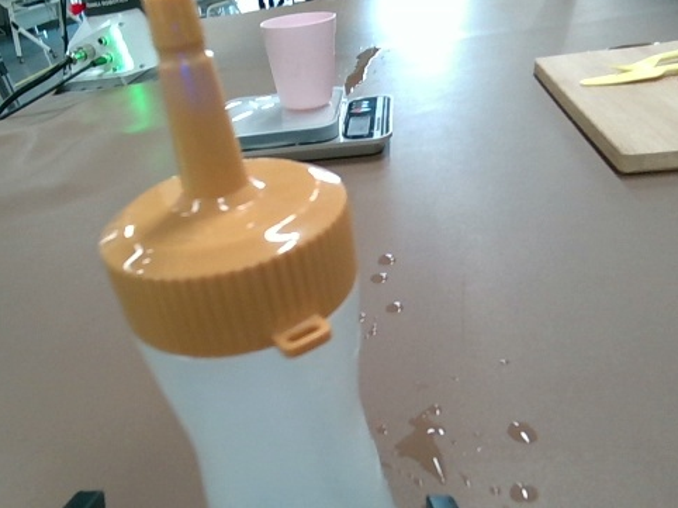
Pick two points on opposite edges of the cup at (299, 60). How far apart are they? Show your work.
Real size ≈ 6.5 cm
Edge pixels: (269, 60), (334, 60)
Apparent size = 334 - 269 = 65 px
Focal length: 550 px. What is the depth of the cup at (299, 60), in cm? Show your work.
Depth = focal length · real size / apparent size = 550 · 6.5 / 65 = 55.0 cm
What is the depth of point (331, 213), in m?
0.103
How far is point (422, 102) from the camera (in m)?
0.661
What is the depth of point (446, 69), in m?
0.762
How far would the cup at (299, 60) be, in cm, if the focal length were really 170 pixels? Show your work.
Depth = focal length · real size / apparent size = 170 · 6.5 / 65 = 17.0 cm
